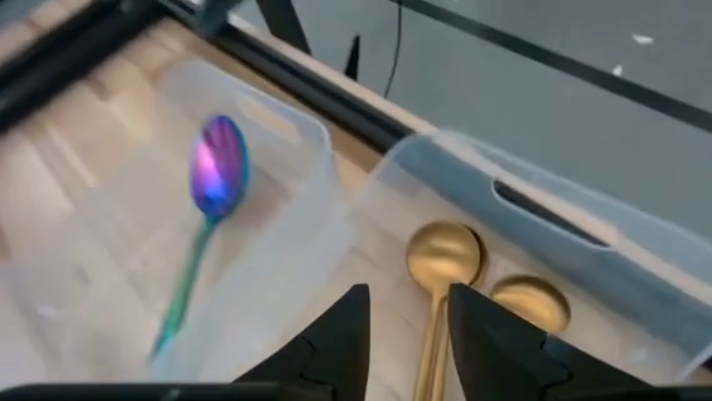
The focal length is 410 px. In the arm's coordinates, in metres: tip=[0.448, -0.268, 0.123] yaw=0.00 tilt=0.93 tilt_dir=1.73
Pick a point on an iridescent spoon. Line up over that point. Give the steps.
Iridescent spoon: pixel (216, 164)
Where the gripper would land: (445, 384)
Error right in the picture ≈ -0.124 m
Error up in the picture ≈ 0.122 m
Picture right, in the arm's axes = (cos(yaw), sin(yaw)) = (cos(0.00), sin(0.00)) = (1.000, 0.000)
Picture up, in the arm's axes = (-sin(yaw), cos(yaw)) = (0.000, 1.000)
Move = error right × picture right + error up × picture up = -0.124 × (1.000, 0.000) + 0.122 × (0.000, 1.000) = (-0.124, 0.122) m
Target = tip + move = (0.448, -0.268) + (-0.124, 0.122) = (0.324, -0.146) m
Distance to move = √((-0.124)² + 0.122²) = 0.174 m
Lined up before moving (within 0.02 m)? 0.174 ≥ 0.02, so no
